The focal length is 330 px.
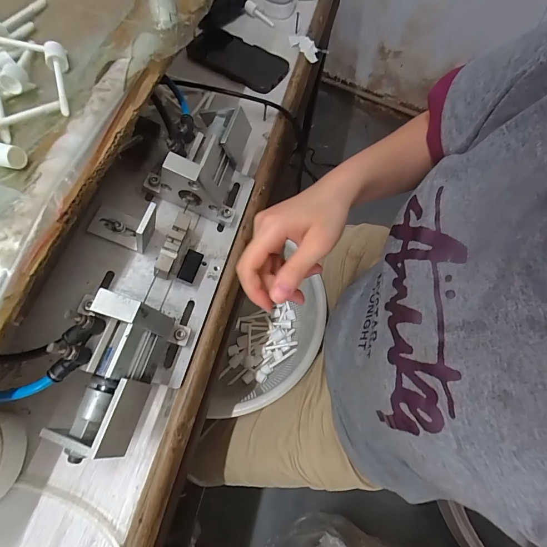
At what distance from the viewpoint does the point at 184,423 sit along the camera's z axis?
339 mm

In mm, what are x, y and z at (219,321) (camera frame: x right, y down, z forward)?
(-64, 56, 384)

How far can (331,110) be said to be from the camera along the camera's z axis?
1.46 m

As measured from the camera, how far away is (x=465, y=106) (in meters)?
0.29

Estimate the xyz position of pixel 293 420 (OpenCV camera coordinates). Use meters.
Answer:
(0.029, 0.218, 0.482)

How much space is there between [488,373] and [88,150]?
0.34m

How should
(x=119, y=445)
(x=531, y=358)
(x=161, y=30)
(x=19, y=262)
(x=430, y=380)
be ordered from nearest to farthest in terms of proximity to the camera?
(x=531, y=358) → (x=430, y=380) → (x=19, y=262) → (x=119, y=445) → (x=161, y=30)

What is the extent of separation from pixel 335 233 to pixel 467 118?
0.17 meters

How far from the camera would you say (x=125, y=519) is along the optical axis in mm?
314

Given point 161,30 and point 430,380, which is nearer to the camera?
point 430,380

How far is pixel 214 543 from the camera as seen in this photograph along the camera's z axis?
0.85 m

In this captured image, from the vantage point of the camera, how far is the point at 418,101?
131.7 centimetres

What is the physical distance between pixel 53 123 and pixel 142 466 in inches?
13.52

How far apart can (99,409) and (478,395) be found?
28.3 cm

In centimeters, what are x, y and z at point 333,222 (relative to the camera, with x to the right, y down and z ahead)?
(4.8, -4.1, 26.1)

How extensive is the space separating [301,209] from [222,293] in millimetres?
167

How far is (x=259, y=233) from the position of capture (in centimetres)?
25.4

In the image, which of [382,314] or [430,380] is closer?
[430,380]

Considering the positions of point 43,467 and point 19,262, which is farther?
point 43,467

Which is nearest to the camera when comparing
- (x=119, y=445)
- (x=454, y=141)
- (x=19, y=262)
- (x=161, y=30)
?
(x=19, y=262)

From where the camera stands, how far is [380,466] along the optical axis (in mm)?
401

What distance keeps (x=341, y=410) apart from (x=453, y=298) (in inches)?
10.36

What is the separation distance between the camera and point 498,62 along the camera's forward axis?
0.891ft
